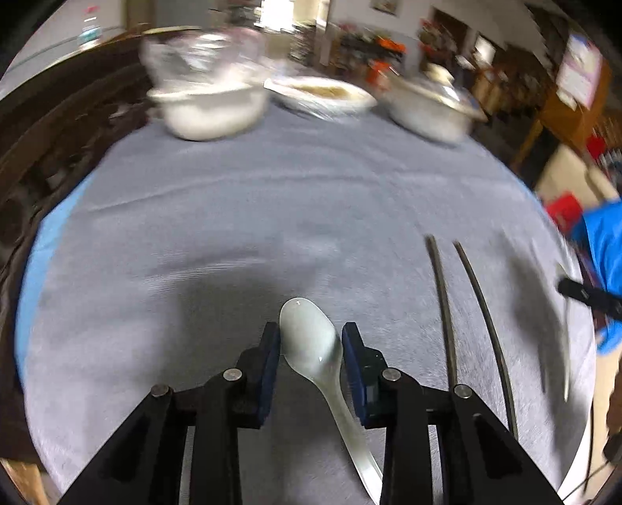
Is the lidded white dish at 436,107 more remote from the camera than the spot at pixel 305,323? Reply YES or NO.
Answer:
YES
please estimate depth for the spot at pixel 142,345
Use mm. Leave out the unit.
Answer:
127
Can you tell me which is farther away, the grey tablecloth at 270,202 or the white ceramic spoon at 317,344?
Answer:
grey tablecloth
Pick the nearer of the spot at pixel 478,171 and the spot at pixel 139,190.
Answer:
spot at pixel 139,190
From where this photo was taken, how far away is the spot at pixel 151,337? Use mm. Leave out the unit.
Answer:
132
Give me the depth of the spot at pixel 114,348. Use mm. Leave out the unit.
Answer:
120
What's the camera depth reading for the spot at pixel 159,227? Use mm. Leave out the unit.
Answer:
189
